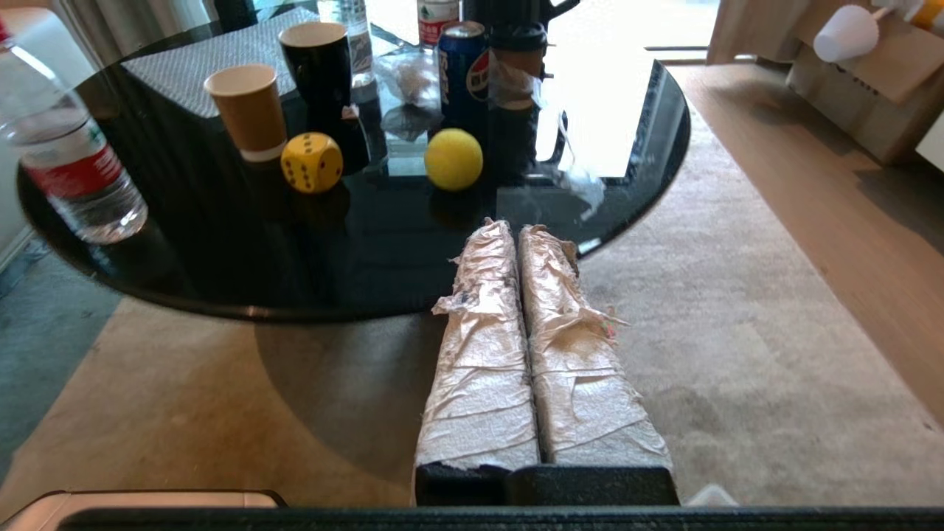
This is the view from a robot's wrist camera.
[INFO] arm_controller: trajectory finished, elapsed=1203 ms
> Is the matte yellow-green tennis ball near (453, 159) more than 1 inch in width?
Yes.
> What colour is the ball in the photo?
The ball is yellow.
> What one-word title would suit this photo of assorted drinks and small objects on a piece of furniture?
Tabletop
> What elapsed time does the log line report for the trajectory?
The log line reports an elapsed time of 1203 ms.
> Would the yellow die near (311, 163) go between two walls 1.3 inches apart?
No.
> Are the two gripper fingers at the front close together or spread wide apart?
The two gripper fingers are close together.
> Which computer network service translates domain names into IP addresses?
The Domain Name System (DNS)
